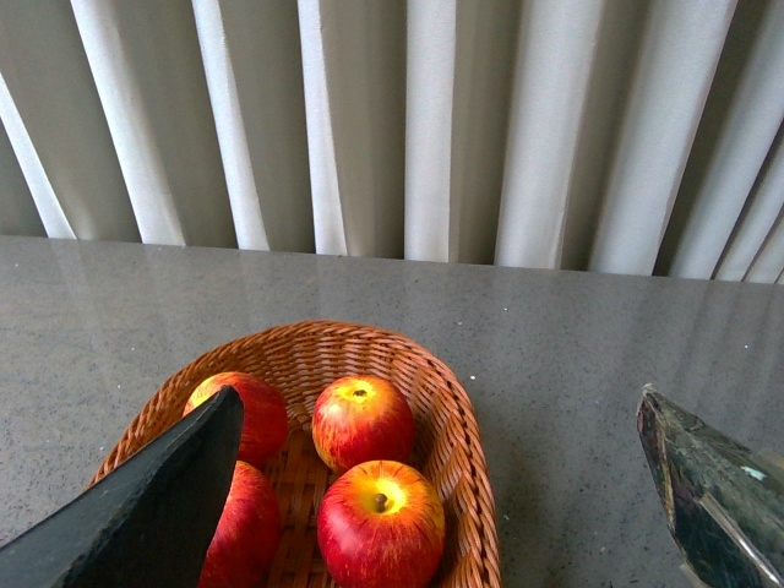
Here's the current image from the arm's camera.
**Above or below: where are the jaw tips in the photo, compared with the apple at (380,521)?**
Above

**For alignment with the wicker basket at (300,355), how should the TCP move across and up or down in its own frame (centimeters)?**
Left: 8.7 centimeters, then down: 18.5 centimeters

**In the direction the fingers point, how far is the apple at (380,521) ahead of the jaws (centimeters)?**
Around 8.4 centimeters

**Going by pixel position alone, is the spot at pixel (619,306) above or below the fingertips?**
Above

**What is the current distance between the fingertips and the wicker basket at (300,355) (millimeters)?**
Around 337 millimeters

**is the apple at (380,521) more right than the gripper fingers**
No

